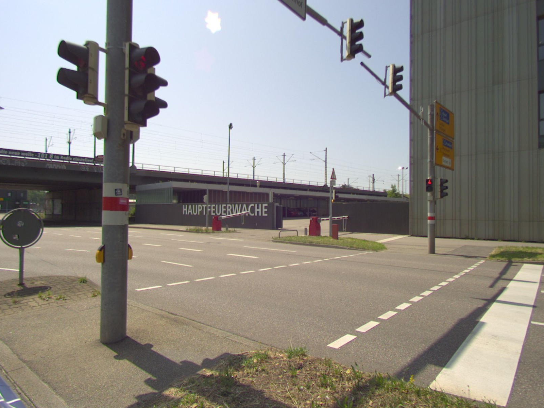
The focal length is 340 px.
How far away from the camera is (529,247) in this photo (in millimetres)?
15697

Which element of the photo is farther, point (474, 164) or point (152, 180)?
point (152, 180)

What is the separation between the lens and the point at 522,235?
18801 mm

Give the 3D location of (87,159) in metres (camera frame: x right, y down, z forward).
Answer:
(-22.77, -5.33, 40.68)

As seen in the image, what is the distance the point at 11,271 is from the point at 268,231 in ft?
72.9

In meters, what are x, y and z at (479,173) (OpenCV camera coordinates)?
(11.86, -1.67, 20.05)

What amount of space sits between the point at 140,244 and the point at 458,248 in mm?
15576

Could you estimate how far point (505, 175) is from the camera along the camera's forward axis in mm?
19326

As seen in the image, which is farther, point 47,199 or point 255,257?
point 47,199

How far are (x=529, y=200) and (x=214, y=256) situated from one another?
17.1 meters

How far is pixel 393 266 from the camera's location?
10.6 m

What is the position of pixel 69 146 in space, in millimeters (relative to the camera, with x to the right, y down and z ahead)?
(-34997, -9742, 56778)

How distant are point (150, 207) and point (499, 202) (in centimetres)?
3528

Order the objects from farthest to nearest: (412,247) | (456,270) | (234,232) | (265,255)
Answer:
(234,232)
(412,247)
(265,255)
(456,270)

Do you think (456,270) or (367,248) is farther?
(367,248)

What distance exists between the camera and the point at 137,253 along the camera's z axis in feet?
41.9

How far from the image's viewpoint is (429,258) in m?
12.9

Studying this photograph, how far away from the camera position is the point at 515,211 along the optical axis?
1902 centimetres

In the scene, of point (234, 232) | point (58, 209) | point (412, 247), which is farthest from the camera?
point (58, 209)

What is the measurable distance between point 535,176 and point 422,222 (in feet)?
19.8

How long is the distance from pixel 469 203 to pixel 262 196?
109 ft

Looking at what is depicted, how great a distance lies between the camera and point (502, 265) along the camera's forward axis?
37.7 ft

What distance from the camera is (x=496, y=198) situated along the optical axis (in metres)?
19.6
